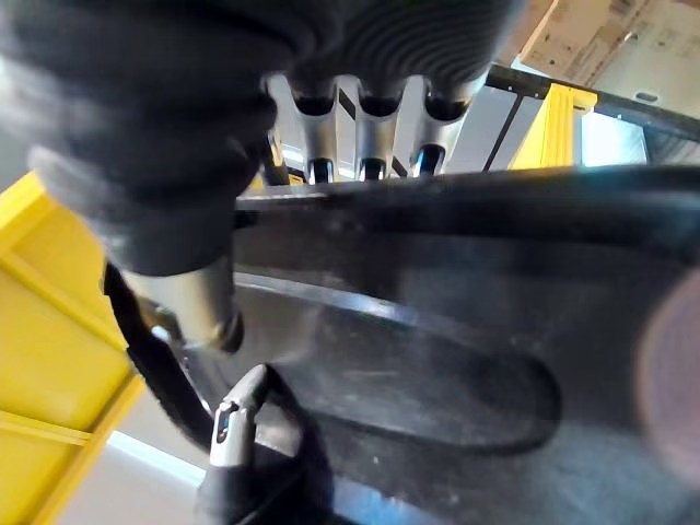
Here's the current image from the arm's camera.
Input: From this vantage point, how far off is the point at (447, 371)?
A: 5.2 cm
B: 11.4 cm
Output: B
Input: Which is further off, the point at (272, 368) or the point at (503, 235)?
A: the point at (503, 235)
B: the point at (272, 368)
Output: B
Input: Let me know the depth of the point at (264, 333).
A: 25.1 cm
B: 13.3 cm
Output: B
